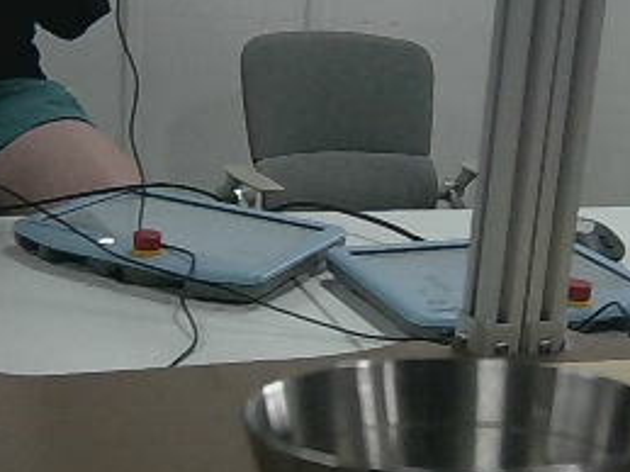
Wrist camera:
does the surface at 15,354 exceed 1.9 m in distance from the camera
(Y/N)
N
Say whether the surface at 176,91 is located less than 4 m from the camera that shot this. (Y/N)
Y
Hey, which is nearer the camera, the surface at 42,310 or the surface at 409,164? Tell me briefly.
Going with the surface at 42,310.
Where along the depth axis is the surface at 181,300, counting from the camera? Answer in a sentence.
The camera is 1.088 m from the surface at 181,300.
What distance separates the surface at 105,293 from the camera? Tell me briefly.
1.090 m, roughly.
